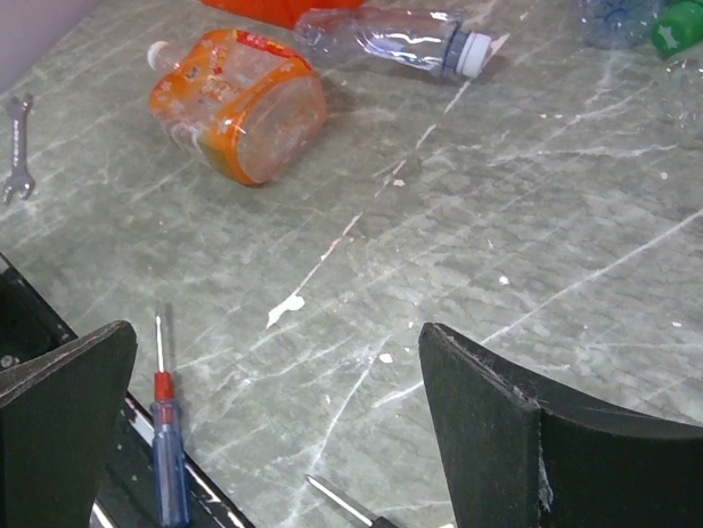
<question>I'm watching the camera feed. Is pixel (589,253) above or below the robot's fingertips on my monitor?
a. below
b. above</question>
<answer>b. above</answer>
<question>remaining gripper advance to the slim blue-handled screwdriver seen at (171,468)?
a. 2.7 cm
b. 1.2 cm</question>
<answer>a. 2.7 cm</answer>
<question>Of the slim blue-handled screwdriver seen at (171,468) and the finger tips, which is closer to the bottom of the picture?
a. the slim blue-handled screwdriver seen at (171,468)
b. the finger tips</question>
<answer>a. the slim blue-handled screwdriver seen at (171,468)</answer>
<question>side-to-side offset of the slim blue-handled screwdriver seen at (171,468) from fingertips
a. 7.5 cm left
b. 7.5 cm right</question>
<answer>a. 7.5 cm left</answer>
